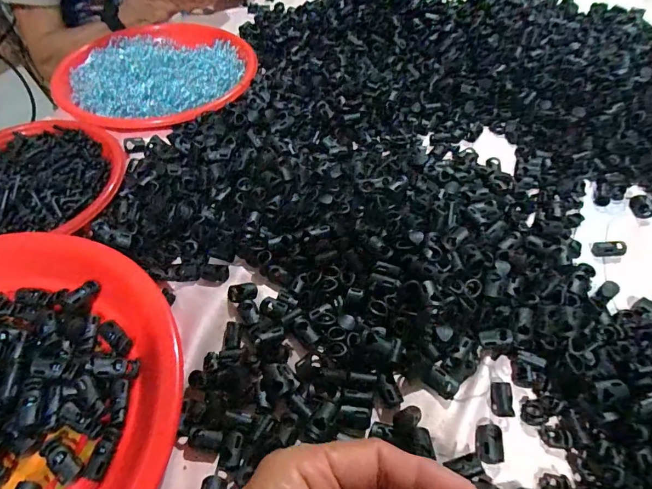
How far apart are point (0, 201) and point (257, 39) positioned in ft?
1.15

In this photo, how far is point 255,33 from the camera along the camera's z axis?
522 millimetres

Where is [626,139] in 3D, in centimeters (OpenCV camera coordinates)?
(27.4, -9.7, 40.2)

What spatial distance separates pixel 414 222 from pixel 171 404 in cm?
20.9

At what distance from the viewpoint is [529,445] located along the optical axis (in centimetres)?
25.2

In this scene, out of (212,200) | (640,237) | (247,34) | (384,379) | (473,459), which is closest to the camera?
(473,459)

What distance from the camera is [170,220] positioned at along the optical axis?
12.17 inches

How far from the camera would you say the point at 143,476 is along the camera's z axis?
206 mm

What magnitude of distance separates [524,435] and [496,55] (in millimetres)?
384

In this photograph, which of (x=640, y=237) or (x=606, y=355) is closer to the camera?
(x=606, y=355)

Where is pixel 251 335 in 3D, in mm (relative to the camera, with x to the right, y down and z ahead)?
(-52, 62, 273)

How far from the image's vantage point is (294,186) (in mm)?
329

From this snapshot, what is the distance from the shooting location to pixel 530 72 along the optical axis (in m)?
0.44

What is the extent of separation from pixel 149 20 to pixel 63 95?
0.21 m

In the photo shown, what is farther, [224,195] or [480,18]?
[480,18]

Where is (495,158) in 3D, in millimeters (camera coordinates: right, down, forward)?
(157, -81, 397)

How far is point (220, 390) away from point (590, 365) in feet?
0.74

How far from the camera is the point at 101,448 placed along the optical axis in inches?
8.76

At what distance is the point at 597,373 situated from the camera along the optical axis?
0.26 m

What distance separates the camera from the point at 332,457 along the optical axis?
184mm

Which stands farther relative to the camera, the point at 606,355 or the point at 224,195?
the point at 224,195

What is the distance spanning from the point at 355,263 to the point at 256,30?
1.272ft

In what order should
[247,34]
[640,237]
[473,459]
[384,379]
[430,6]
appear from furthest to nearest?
[247,34], [430,6], [640,237], [384,379], [473,459]
